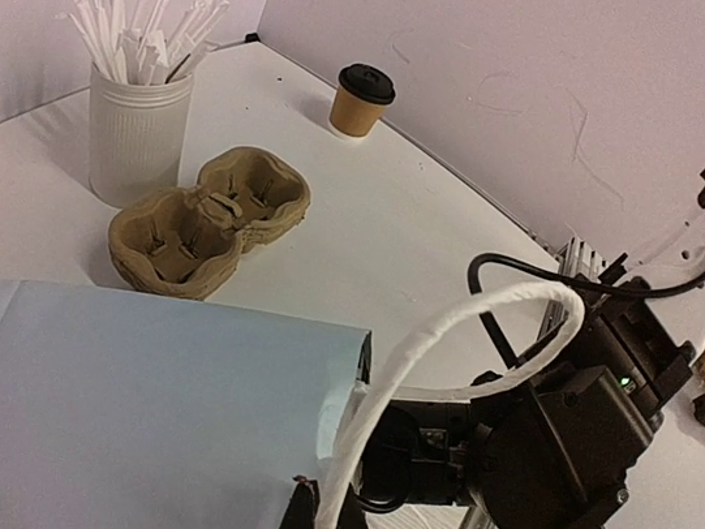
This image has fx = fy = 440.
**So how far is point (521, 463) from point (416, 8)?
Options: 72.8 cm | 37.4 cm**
72.8 cm

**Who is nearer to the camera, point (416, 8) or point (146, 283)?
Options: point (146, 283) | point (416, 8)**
point (146, 283)

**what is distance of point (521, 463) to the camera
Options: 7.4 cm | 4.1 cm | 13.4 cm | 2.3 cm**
13.4 cm

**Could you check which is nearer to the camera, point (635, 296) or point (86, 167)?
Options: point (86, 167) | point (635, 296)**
point (635, 296)

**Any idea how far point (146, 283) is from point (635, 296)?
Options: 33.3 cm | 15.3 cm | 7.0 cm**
33.3 cm

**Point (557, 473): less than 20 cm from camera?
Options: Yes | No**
Yes

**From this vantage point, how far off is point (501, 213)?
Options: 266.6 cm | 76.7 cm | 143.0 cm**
76.7 cm

